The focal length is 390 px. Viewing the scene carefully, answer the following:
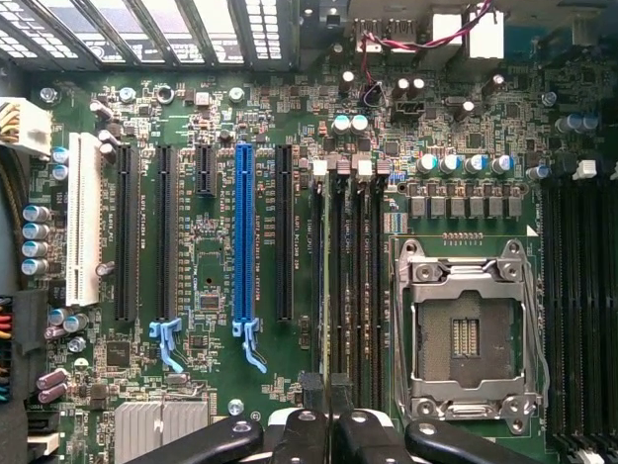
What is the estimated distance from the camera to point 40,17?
0.16m

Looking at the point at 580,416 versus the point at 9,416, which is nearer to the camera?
the point at 9,416

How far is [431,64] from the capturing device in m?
0.21

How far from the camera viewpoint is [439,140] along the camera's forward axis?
212 mm

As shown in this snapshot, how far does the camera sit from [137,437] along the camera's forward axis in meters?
0.19

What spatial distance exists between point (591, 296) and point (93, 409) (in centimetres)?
27.2

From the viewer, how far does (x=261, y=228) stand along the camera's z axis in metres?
0.21

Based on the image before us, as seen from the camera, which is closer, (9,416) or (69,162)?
(9,416)

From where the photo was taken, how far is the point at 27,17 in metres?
0.16

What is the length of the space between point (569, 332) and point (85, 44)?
28.7cm

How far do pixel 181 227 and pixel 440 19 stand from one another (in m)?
0.17

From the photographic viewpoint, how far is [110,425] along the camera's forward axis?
0.655 ft

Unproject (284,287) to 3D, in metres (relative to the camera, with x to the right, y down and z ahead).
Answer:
(-0.013, 0.029, 0.202)

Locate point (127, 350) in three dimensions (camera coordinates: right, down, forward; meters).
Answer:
(-0.095, 0.062, 0.201)

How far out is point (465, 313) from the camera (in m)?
0.20

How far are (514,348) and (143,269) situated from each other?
0.659ft

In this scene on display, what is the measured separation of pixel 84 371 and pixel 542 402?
241 mm

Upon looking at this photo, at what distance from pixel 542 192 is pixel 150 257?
21.4 cm

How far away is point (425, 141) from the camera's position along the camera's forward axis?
0.21 meters

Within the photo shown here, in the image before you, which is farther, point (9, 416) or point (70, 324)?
point (70, 324)

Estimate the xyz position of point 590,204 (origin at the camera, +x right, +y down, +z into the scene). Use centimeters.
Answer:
(15.2, -1.5, 20.8)
